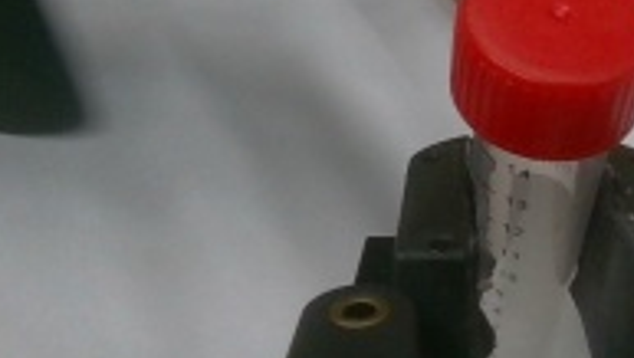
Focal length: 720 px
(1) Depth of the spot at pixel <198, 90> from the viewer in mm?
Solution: 300
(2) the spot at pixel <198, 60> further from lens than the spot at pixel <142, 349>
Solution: yes
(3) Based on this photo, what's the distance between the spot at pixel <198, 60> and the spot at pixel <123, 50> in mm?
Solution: 35
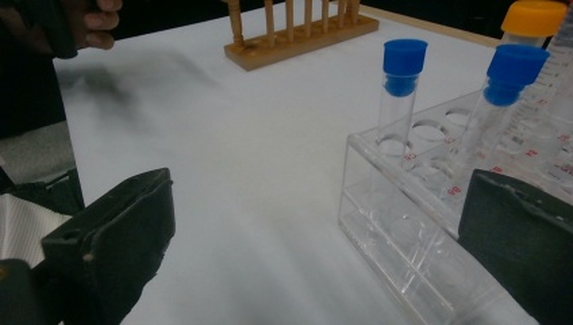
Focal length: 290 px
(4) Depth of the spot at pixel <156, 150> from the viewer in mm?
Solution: 264
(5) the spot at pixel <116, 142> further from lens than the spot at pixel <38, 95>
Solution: no
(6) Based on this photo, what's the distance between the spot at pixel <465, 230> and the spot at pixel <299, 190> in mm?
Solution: 142
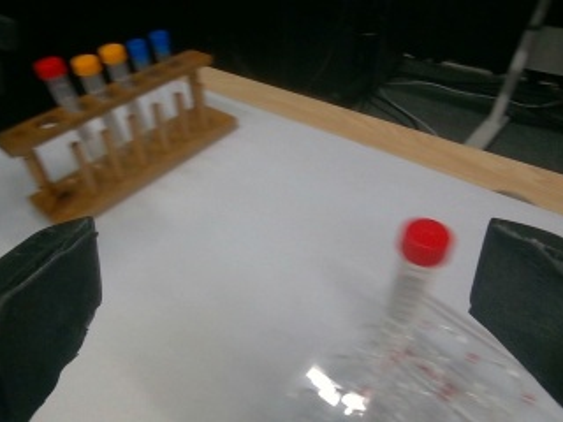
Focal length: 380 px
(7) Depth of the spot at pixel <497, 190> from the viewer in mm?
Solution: 414
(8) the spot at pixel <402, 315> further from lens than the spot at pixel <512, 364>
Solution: no
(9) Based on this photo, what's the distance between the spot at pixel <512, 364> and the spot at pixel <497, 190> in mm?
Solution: 210
